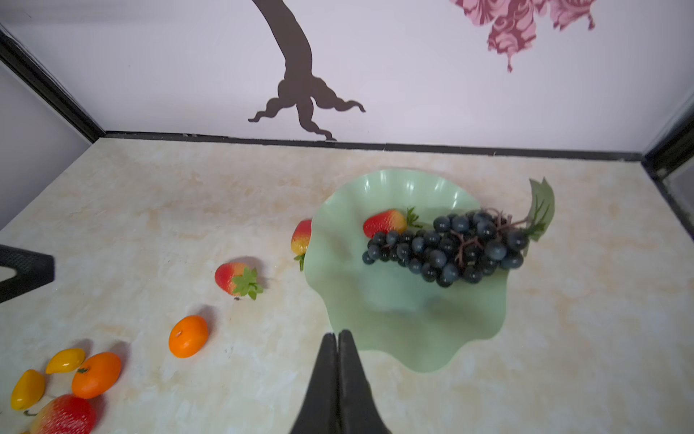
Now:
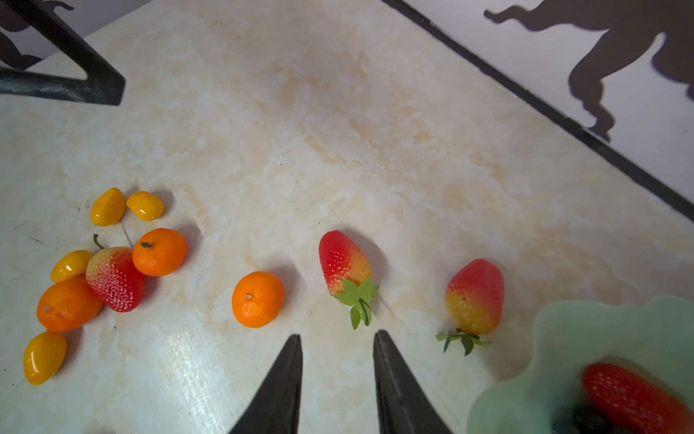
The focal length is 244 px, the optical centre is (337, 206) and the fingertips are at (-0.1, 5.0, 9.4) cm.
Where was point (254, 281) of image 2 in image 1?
[179, 324]
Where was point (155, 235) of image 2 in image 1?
[88, 362]
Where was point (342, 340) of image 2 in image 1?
[255, 315]
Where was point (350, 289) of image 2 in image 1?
[239, 281]
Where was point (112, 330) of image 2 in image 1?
out of view
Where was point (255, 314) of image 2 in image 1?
[189, 340]
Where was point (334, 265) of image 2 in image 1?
[225, 278]
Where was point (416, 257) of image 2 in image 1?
[275, 245]
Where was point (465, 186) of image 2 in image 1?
[281, 198]
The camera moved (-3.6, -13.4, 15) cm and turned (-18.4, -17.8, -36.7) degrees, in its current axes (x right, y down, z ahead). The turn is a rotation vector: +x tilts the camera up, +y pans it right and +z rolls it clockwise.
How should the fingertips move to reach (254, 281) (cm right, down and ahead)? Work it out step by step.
Match in image 1: (179, 324)
Lens distortion: small
With the camera's turn undone = (179, 324) rotated by (18.4, 17.8, 36.7) degrees = (262, 159)
Disparity in y = 159 - 281 = -122 px
Pixels from centre = 159 - 206 = -47 px
Depth = (focal length * move down - pixels from centre * move ahead) / disparity = (244 * (-13.4) - (-47) * 15) / (-122) = (-3269.6 - (-705)) / (-122) = -2564.6 / (-122) = 21.0 cm
Right of the camera ~ -7.1 cm
Down from the camera ~ 6.1 cm
From the fingertips = (right, down, depth) - fingertips = (-7.1, 6.1, 21.0) - (-0.1, 5.0, 9.4) = (-7.0, 1.1, 11.6) cm
If I closed now, would that point be between the fingertips? no
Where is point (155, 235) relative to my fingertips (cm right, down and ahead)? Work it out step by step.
Match in image 1: (88, 362)
Lens distortion: small, but non-square pixels can throw off triangulation
Depth by eye ~ 22.7 cm
Right of the camera = (x - centre x) * depth / focal length = (155 - 337) * 22.7 / 244 = -16.9 cm
Down from the camera = (y - centre y) * depth / focal length = (235 - 206) * 22.7 / 244 = 2.7 cm
From the fingertips = (right, down, depth) - fingertips = (-16.9, 2.7, 22.7) - (-0.1, 5.0, 9.4) = (-16.8, -2.3, 13.3) cm
If I closed now, would that point be between the fingertips? no
